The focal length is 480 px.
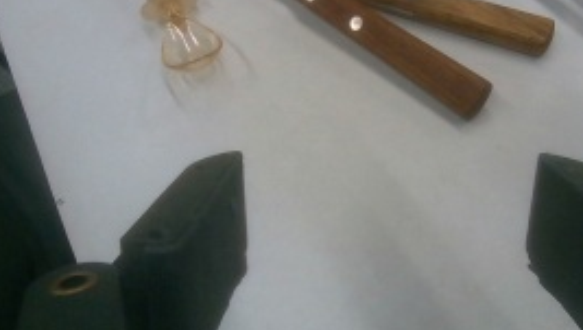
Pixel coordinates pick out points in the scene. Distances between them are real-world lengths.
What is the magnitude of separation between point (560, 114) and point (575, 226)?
0.363 ft

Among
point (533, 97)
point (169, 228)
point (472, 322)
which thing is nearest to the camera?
point (169, 228)

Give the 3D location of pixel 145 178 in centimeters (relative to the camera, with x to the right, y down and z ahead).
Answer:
(-5.8, 0.5, 19.7)

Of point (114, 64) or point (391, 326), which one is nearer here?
point (391, 326)

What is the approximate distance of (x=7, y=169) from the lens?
278mm

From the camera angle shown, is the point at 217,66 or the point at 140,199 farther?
the point at 217,66

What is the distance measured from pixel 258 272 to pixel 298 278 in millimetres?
14

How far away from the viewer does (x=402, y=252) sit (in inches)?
6.37

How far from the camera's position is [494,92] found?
7.16 inches

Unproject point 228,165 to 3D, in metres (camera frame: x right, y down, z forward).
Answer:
(-0.012, 0.000, 0.095)

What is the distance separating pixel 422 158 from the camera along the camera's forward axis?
176 millimetres

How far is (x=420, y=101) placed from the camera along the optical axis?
0.187 metres

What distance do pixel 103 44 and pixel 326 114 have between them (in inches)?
4.64

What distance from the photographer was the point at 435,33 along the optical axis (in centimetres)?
20.0

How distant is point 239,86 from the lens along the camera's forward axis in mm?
209

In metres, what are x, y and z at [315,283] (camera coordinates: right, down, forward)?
(0.009, 0.040, 0.164)

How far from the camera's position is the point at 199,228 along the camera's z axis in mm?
76

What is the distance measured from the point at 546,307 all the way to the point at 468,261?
2.8 centimetres

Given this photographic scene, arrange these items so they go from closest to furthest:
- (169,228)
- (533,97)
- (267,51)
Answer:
(169,228), (533,97), (267,51)

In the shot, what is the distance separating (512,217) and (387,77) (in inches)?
2.98

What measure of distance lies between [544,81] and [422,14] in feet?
0.190

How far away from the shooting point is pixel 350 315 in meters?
0.156
